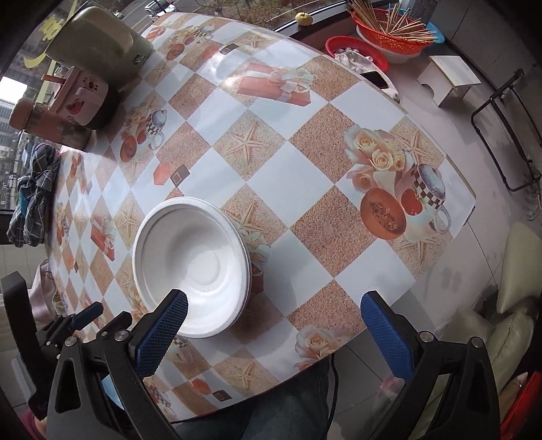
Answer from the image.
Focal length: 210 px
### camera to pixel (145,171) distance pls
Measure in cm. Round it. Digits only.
24

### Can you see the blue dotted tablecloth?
no

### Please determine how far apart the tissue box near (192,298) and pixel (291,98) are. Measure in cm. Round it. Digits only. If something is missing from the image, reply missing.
missing

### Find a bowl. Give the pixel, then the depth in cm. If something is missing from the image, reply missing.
(192,264), 22 cm

